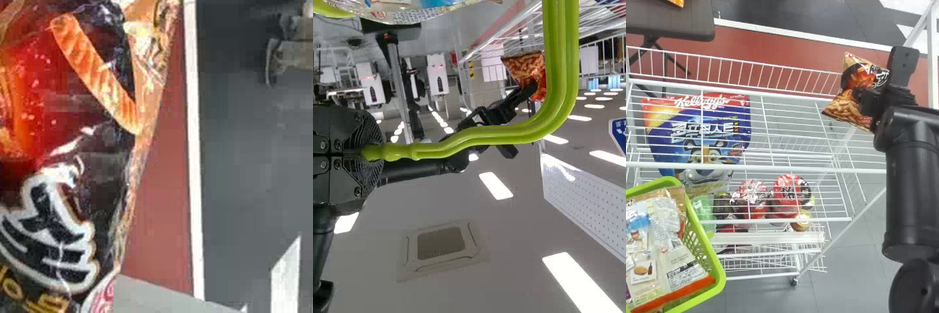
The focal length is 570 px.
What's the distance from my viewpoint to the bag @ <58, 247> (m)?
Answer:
About 0.17 m.
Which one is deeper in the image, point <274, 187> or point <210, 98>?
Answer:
Point <274, 187>.
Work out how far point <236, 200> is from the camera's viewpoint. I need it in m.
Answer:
About 3.08 m.
